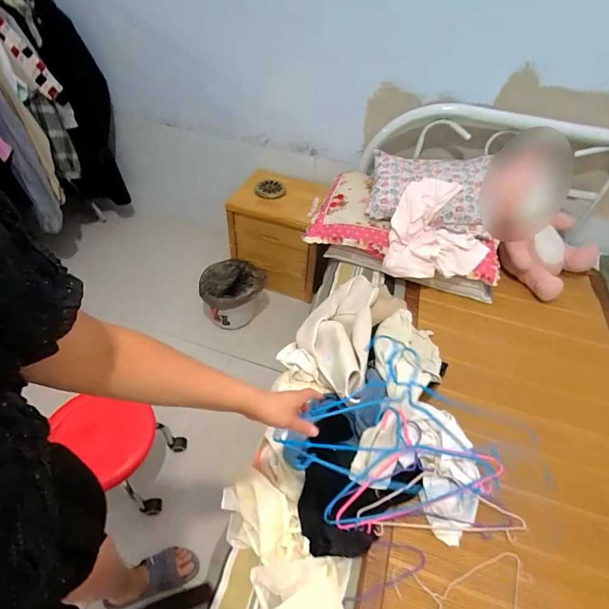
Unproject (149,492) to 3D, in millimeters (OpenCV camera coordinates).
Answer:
(-542, 656, 1265)

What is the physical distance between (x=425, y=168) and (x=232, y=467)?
4.603 ft

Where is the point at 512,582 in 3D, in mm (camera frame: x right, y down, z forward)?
(477, 637, 830)

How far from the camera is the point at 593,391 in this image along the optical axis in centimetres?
120.4

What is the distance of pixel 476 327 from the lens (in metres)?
1.365

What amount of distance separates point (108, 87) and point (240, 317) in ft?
5.305

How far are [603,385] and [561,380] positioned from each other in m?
0.140

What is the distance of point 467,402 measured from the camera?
46.00 inches

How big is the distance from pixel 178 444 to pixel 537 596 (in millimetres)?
1167

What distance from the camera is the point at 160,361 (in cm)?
46.5

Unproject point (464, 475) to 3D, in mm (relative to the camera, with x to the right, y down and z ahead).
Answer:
(409, 438, 930)

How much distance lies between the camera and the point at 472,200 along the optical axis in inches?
53.81

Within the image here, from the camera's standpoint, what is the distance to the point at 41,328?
30.4 cm

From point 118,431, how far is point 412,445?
832 millimetres

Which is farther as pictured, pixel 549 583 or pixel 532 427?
pixel 532 427

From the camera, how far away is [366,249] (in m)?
1.456

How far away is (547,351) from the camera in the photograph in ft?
4.298

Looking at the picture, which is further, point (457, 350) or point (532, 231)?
point (532, 231)

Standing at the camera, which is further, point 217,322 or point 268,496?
point 217,322

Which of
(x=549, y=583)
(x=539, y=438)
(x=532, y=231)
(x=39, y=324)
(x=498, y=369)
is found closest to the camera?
(x=39, y=324)

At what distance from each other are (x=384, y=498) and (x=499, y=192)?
133.2cm

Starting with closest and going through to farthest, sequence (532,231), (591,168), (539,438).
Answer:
(539,438), (591,168), (532,231)

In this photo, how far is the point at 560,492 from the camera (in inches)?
38.19
